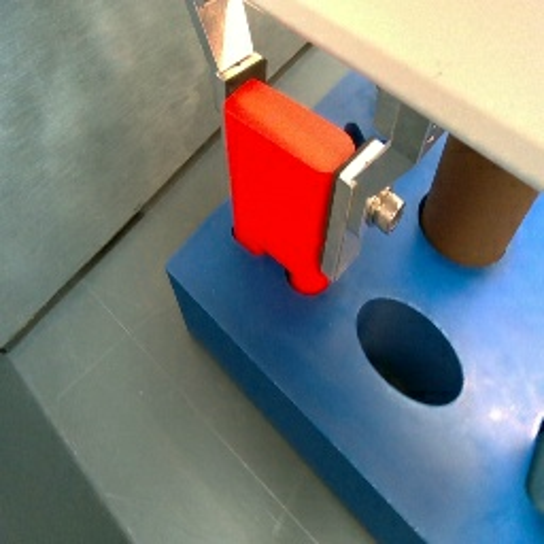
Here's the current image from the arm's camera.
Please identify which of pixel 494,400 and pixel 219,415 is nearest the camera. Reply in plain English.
It looks like pixel 494,400 is nearer.
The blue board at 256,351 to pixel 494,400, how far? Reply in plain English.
Best guess: 9.2 cm.
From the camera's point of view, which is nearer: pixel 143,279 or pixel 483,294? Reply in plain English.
Should be pixel 483,294.
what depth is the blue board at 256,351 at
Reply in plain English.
14.1 cm.
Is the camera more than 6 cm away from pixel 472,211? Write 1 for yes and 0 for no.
1
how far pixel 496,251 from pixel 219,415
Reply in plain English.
About 14.8 cm, straight-line.
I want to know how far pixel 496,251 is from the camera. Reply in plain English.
Roughly 14.8 cm from the viewpoint.
